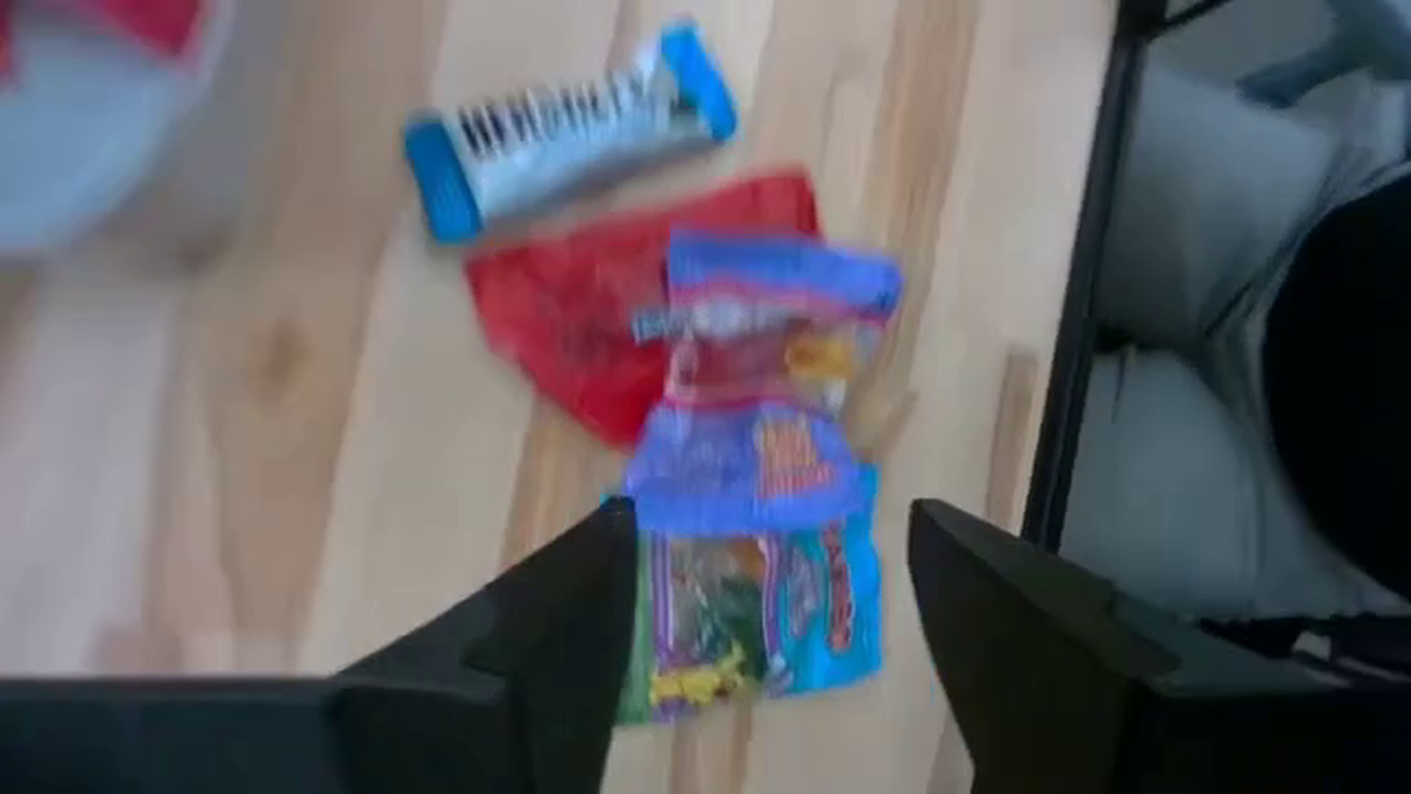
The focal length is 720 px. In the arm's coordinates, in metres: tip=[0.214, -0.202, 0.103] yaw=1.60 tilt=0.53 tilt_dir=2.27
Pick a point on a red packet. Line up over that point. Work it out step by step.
Red packet: at (578, 320)
Where the gripper would land: (591, 461)
Gap right in the picture ≈ -0.005 m
Gap up in the picture ≈ 0.040 m
Picture right, in the arm's axes = (cos(yaw), sin(yaw)) = (cos(1.60), sin(1.60)) = (-0.029, 1.000)
Picture up, in the arm's axes = (-sin(yaw), cos(yaw)) = (-1.000, -0.029)
Move = gap right × picture right + gap up × picture up = -0.005 × (-0.029, 1.000) + 0.040 × (-1.000, -0.029) = (-0.040, -0.006) m
Goal = tip + move = (0.214, -0.202) + (-0.040, -0.006) = (0.174, -0.208) m
Length of the move = √((-0.040)² + (-0.006)²) = 0.040 m
Already lined up (within 0.02 m)? 0.040 ≥ 0.02, so no
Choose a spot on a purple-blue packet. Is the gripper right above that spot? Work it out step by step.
Purple-blue packet: at (755, 468)
Where the gripper would land: (591, 461)
Gap right in the picture ≈ 0.046 m
Gap up in the picture ≈ -0.003 m
Picture right, in the arm's axes = (cos(yaw), sin(yaw)) = (cos(1.60), sin(1.60)) = (-0.029, 1.000)
Picture up, in the arm's axes = (-sin(yaw), cos(yaw)) = (-1.000, -0.029)
Move = gap right × picture right + gap up × picture up = 0.046 × (-0.029, 1.000) + (-0.003) × (-1.000, -0.029) = (0.002, 0.046) m
Goal = tip + move = (0.214, -0.202) + (0.002, 0.046) = (0.216, -0.156) m
Length of the move = √(0.002² + 0.046²) = 0.046 m
Lined up (within 0.02 m)? 0.046 ≥ 0.02, so no
